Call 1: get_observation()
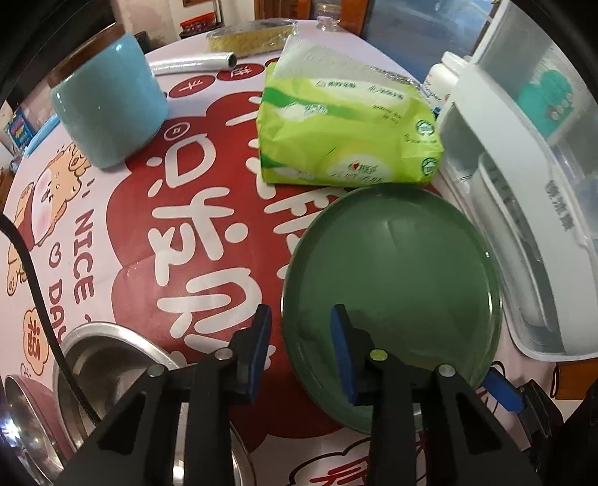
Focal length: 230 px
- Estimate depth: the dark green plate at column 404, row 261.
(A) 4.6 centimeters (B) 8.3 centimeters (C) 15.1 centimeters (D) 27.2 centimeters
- (C) 15.1 centimeters
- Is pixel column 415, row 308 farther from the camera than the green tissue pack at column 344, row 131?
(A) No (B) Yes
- (B) Yes
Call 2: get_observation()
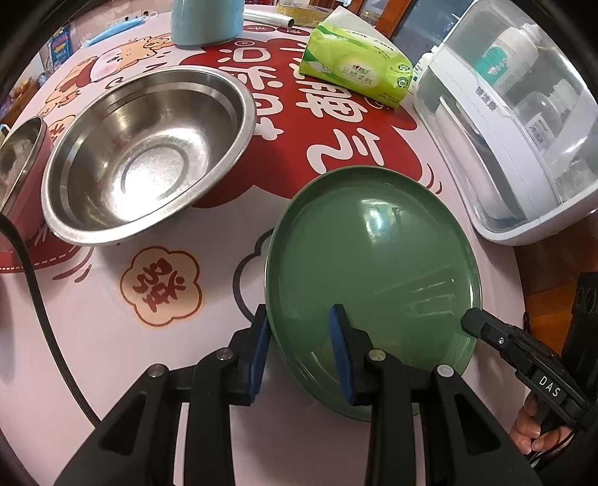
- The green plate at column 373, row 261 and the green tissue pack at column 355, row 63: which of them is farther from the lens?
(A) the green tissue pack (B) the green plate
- (A) the green tissue pack
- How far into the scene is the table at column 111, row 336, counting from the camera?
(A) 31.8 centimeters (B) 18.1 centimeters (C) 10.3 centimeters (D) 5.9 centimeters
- (C) 10.3 centimeters
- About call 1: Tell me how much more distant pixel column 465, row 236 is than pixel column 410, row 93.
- 2.6 centimeters.
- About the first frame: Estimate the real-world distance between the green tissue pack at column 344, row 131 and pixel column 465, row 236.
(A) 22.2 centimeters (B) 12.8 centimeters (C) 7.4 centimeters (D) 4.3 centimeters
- (B) 12.8 centimeters
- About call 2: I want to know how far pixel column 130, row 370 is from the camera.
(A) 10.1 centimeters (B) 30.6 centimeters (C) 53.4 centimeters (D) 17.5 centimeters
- (A) 10.1 centimeters
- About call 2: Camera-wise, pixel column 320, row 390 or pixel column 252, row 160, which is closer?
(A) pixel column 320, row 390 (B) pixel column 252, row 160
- (A) pixel column 320, row 390
